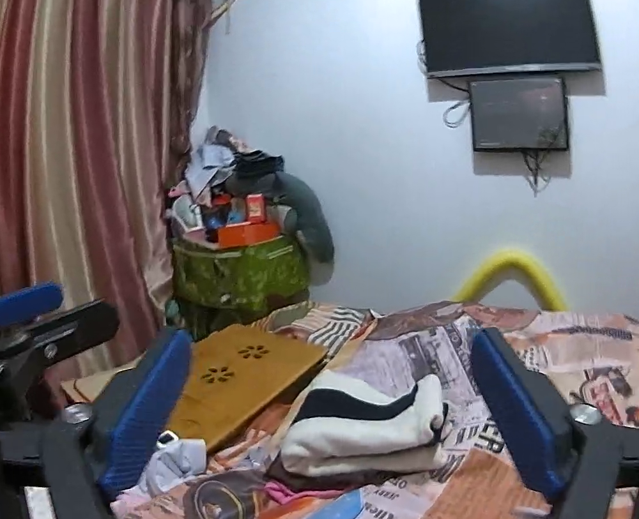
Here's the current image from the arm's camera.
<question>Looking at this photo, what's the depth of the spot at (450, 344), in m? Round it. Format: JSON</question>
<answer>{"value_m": 0.84}</answer>
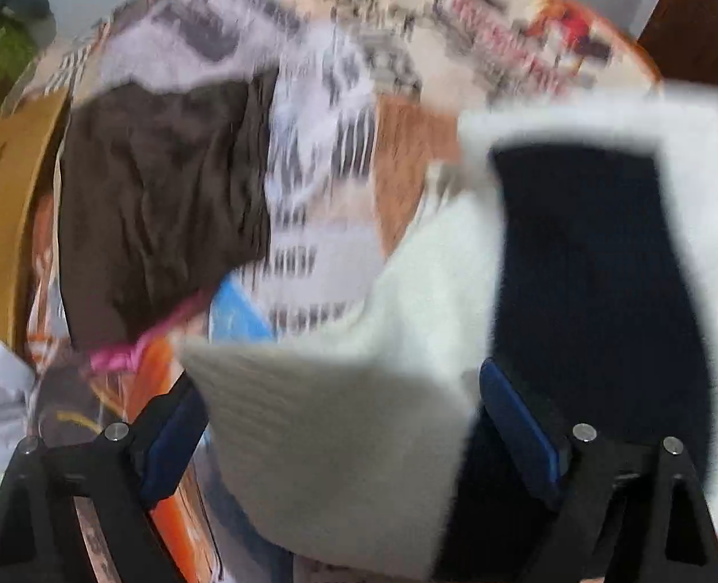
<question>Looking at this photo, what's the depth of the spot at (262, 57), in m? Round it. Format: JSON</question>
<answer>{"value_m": 0.34}</answer>
